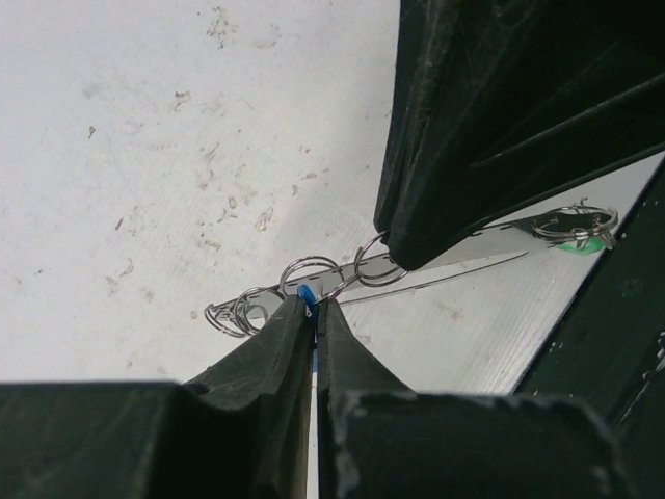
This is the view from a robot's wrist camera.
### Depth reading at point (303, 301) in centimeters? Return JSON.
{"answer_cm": 13.4}

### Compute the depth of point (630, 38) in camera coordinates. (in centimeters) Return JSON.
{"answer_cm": 9.3}

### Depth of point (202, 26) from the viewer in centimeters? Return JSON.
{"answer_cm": 38.9}

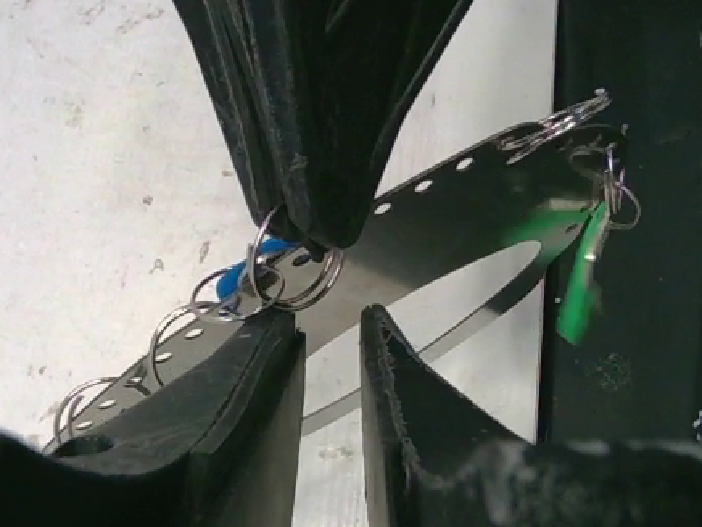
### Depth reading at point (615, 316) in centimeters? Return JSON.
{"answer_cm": 28.4}

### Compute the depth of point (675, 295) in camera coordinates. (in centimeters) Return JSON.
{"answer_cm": 28.2}

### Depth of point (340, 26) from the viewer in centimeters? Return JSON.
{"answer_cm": 11.6}

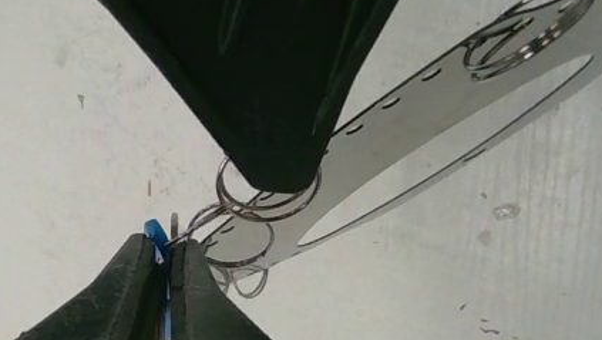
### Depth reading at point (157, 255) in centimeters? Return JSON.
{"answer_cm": 12.8}

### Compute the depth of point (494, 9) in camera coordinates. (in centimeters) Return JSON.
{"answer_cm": 29.3}

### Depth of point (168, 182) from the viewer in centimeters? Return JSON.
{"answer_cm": 42.4}

